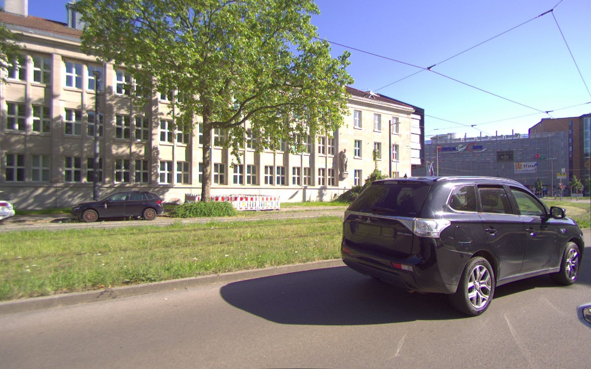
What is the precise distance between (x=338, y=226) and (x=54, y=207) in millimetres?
21945

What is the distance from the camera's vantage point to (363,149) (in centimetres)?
3765

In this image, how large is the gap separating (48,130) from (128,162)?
5612 millimetres

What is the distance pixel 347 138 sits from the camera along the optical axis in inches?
1435

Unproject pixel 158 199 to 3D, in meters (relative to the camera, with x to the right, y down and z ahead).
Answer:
(-7.69, 0.66, 16.77)

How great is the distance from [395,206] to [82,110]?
90.6 feet

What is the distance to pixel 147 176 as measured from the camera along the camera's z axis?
2587cm

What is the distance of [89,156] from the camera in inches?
936

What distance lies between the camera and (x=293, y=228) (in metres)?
9.45

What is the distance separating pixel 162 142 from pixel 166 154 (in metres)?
1.04

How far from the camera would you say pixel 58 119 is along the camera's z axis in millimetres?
22660

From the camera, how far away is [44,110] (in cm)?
2511

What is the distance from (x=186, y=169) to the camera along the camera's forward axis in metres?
27.5

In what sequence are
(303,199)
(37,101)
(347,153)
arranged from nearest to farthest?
(37,101), (303,199), (347,153)

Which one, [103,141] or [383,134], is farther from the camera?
[383,134]

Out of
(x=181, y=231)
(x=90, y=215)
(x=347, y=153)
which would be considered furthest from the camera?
(x=347, y=153)

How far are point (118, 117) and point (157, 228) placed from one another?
2275cm

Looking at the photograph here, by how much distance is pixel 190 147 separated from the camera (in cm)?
2741

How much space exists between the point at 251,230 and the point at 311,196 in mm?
24929

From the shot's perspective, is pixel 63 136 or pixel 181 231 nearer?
pixel 181 231

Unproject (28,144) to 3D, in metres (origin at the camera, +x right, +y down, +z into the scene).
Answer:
(-19.47, -2.98, 21.94)

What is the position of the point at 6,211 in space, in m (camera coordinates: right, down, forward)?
(-13.21, 1.09, 13.75)
